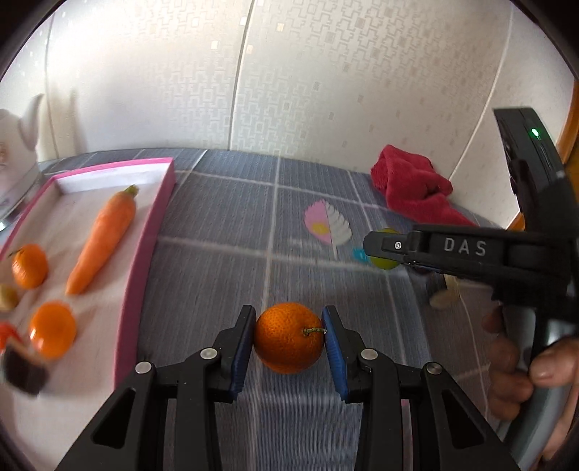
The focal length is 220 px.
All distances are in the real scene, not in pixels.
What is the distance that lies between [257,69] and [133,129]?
207 mm

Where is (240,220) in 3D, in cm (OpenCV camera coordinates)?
(-4.2, -2.9, 19.6)

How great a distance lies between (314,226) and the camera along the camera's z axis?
21.0cm

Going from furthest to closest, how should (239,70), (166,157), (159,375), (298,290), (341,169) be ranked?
(341,169) > (166,157) > (239,70) > (298,290) > (159,375)

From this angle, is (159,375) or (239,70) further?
(239,70)

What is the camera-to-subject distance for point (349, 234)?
213mm

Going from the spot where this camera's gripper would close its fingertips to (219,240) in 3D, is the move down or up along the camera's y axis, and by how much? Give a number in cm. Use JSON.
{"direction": "up", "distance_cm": 4.5}

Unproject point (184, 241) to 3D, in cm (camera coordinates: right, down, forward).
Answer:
(-8.4, -0.9, 16.7)

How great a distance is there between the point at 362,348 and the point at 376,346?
2.89 inches

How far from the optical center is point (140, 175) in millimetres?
192

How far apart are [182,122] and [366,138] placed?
0.887ft

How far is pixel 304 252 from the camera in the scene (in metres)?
0.184

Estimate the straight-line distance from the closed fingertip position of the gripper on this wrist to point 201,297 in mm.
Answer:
58

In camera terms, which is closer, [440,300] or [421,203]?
[440,300]

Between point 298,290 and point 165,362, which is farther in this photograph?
point 298,290

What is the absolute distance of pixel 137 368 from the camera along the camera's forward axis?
0.060m

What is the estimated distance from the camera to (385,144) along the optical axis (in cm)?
28.8

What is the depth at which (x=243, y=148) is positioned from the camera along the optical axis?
0.970 ft

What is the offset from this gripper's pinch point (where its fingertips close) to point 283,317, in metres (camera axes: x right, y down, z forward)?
(-0.002, -0.004, -0.028)

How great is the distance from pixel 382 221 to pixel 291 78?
0.215 m

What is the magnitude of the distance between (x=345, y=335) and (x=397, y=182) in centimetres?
21.3

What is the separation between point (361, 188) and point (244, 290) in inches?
8.67

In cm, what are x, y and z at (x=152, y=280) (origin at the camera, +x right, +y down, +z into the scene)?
(-9.7, 2.0, 13.7)

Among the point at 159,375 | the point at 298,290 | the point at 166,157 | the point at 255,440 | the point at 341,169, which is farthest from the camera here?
the point at 341,169

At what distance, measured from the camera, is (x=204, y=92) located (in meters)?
0.225

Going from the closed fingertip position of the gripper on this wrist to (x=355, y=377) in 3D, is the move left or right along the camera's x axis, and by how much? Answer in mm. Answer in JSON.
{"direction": "right", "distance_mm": 24}

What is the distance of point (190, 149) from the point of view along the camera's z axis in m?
0.270
